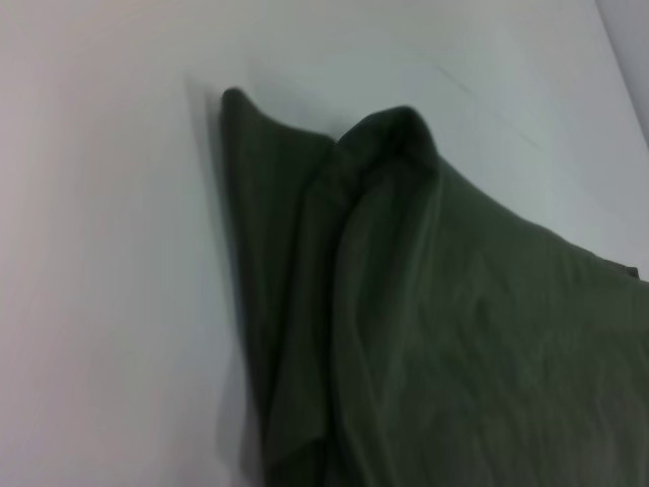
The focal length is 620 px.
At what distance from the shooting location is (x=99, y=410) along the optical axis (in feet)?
0.592

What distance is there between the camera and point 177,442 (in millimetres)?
194

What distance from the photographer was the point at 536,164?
1.785 feet

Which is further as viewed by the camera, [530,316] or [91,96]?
[530,316]

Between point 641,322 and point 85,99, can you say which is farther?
point 641,322

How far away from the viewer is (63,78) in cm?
21.6

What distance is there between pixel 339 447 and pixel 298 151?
0.133 metres

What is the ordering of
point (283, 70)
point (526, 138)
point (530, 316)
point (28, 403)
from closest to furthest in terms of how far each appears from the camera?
point (28, 403) → point (283, 70) → point (530, 316) → point (526, 138)

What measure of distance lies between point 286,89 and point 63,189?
0.461ft

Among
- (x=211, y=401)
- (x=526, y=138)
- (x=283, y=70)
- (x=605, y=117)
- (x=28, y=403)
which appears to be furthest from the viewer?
(x=605, y=117)

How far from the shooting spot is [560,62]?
744 millimetres

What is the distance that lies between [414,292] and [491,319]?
8.1cm

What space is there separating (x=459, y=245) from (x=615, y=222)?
367mm

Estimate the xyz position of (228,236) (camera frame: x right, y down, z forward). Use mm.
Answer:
(-35, -4, 244)

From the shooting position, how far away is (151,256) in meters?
0.214

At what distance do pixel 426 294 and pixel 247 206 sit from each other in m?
0.122

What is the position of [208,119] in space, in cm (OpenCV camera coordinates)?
(-4.6, -5.4, 26.1)

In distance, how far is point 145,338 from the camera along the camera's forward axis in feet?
0.656

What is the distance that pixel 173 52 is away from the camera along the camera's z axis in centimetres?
26.1

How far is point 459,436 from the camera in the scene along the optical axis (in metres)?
0.297

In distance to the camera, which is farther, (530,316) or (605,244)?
(605,244)

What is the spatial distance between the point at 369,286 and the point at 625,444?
28.8 centimetres

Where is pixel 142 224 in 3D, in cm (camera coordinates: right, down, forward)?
(-6.1, -0.8, 21.6)
